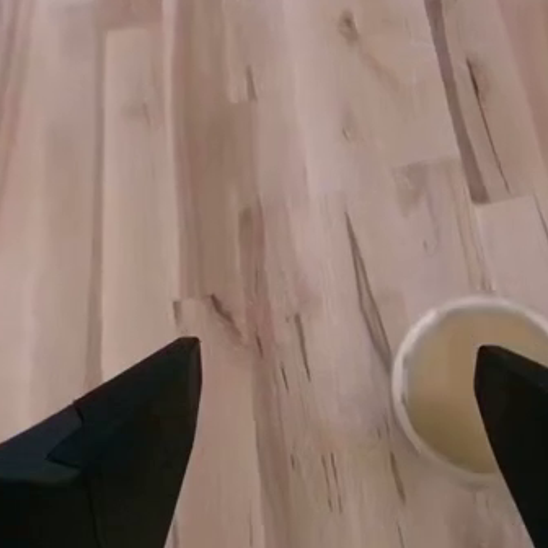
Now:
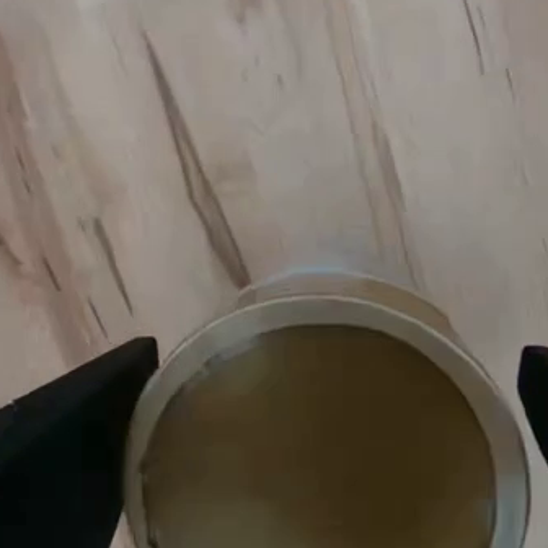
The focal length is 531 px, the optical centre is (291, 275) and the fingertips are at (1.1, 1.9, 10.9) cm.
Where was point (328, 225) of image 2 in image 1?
[447, 336]
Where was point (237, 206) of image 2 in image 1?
[390, 318]
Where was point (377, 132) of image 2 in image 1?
[485, 283]
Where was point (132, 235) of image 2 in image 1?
[319, 328]
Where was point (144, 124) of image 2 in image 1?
[338, 263]
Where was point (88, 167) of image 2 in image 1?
[298, 283]
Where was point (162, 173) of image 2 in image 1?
[345, 293]
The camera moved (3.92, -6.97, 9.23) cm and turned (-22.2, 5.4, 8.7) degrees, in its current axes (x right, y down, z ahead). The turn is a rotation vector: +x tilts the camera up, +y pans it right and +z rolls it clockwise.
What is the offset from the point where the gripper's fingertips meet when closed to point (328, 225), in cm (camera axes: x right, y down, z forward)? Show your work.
Match in image 1: (447, 336)
Lens distortion: small
Corrected for the turn = (447, 336) rotated by (22.2, -5.4, -8.7) degrees = (390, 107)
Shift in y = 107 - 225 = -118 px
Pixels from centre = 107 - 275 = -168 px
Depth = (focal length * move down - pixels from centre * move ahead) / shift = (531 * (-6.97) - (-168) * 9.23) / (-118) = (-3701.07 - (-1550.64)) / (-118) = -2150.43 / (-118) = 18.2 cm
Right of the camera = (x - centre x) * depth / focal length = (328 - 291) * 18.2 / 531 = 1.3 cm
Down from the camera = (y - centre y) * depth / focal length = (225 - 275) * 18.2 / 531 = -1.7 cm
Offset = (right, down, depth) - fingertips = (1.3, -1.7, 18.2) - (1.1, 1.9, 10.9) = (0.2, -3.6, 7.3) cm
If I closed now, would that point be between the fingertips? no
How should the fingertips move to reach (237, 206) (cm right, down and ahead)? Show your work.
Match in image 1: (390, 318)
Lens distortion: small
Corrected for the turn = (390, 318) rotated by (22.2, -5.4, -8.7) degrees = (332, 96)
Shift in y = 96 - 206 = -110 px
Pixels from centre = 96 - 275 = -179 px
Depth = (focal length * move down - pixels from centre * move ahead) / shift = (531 * (-6.97) - (-179) * 9.23) / (-110) = (-3701.07 - (-1652.17)) / (-110) = -2048.9 / (-110) = 18.6 cm
Right of the camera = (x - centre x) * depth / focal length = (237 - 291) * 18.6 / 531 = -1.9 cm
Down from the camera = (y - centre y) * depth / focal length = (206 - 275) * 18.6 / 531 = -2.4 cm
Offset = (right, down, depth) - fingertips = (-1.9, -2.4, 18.6) - (1.1, 1.9, 10.9) = (-3.0, -4.3, 7.7) cm
If I closed now, would that point be between the fingertips? no
